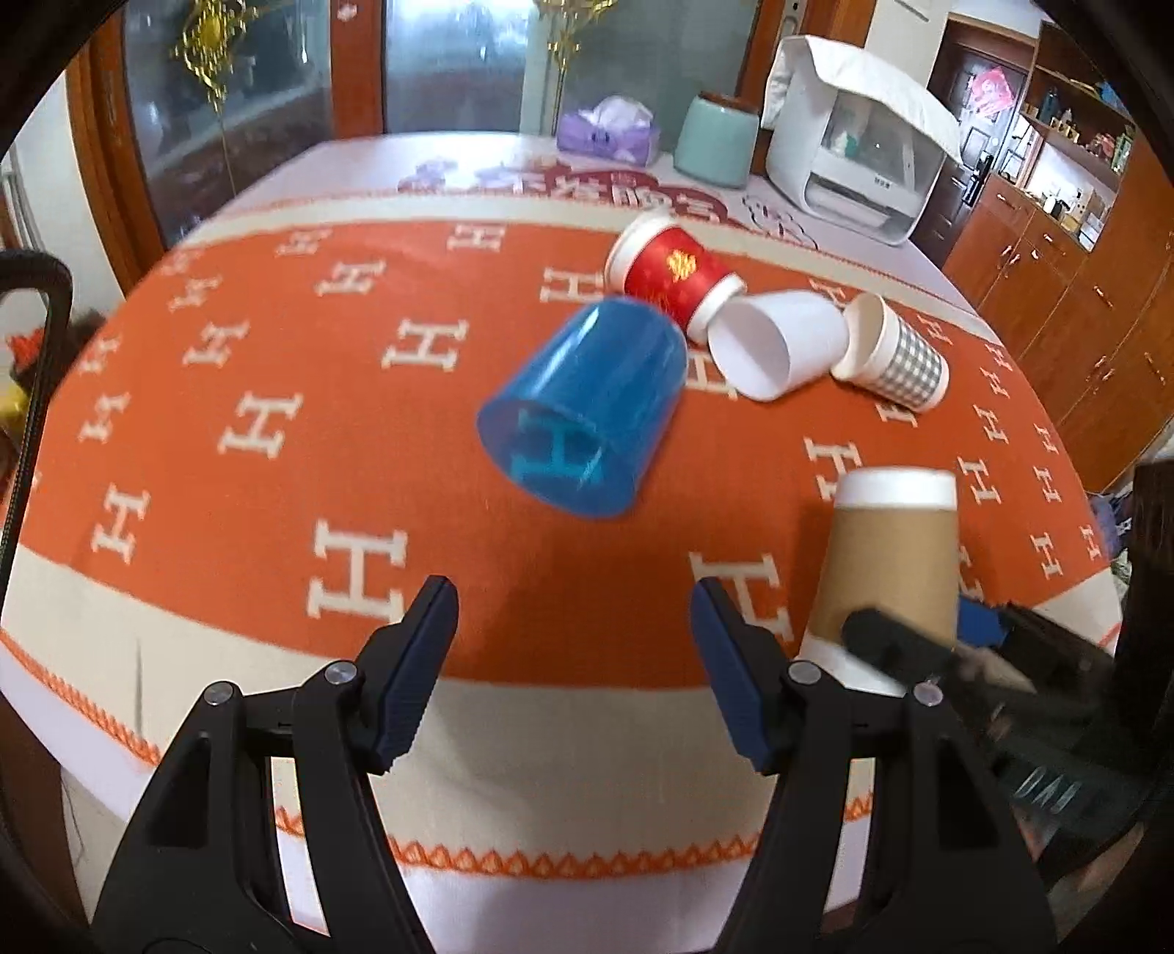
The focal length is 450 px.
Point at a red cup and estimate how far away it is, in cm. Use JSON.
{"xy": [658, 263], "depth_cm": 26.5}
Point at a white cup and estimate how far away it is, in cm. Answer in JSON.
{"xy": [772, 343], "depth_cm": 24.3}
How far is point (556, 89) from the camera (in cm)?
57.8
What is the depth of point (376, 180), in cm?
43.8
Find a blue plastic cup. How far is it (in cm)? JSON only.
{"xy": [588, 395], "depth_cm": 17.4}
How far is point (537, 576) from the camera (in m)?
0.191
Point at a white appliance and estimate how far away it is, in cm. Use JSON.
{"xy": [862, 144], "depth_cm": 44.3}
